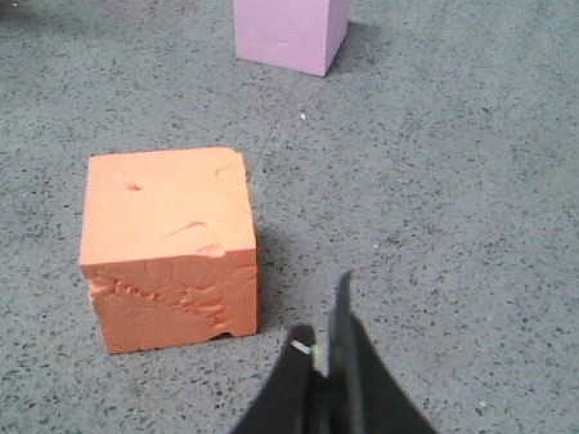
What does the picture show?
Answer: An orange block and a partly visible pink block rest on a speckled grey surface, with a dark, blurry gripper at the bottom edge.
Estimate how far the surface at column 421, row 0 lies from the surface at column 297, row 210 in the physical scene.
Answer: 25.7 cm
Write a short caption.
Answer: Colored blocks on a speckled grey surface, seen from a gripper's camera.
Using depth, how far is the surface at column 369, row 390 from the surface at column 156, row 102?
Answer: 33.3 cm
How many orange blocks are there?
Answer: There is one orange block.
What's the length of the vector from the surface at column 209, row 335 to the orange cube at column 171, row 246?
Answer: 5.5 cm
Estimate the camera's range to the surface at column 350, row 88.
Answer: 41.2 cm
